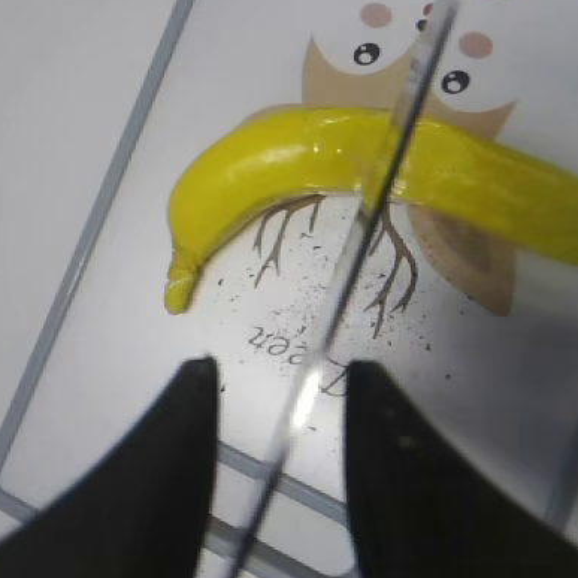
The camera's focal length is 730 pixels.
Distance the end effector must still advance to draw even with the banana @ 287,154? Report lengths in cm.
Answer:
~16.8 cm
